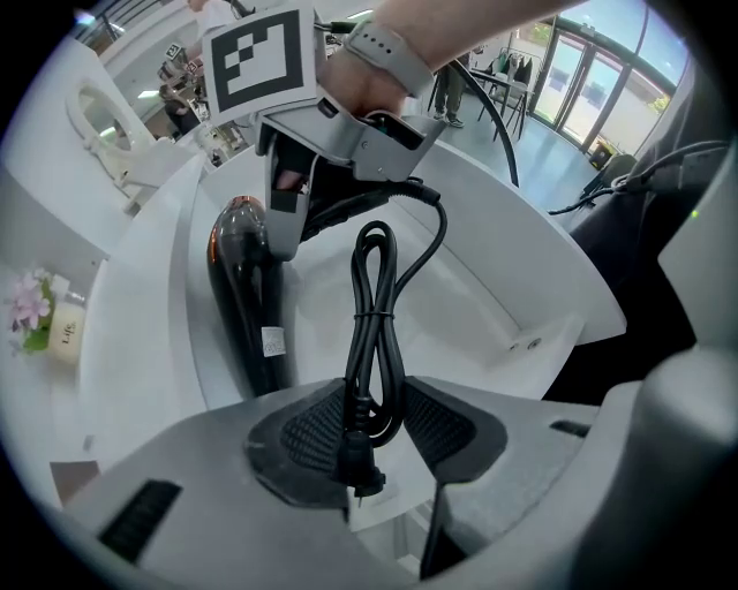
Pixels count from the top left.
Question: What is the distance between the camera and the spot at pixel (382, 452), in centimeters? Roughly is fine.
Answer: ~14 centimeters

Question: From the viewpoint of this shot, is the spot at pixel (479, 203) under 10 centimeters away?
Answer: no

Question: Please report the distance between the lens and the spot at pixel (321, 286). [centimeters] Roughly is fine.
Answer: ~21 centimeters

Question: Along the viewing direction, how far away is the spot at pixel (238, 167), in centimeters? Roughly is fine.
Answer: ~27 centimeters

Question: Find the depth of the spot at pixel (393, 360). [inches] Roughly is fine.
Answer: ~4 inches

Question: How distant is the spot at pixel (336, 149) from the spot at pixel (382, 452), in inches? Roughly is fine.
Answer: ~10 inches

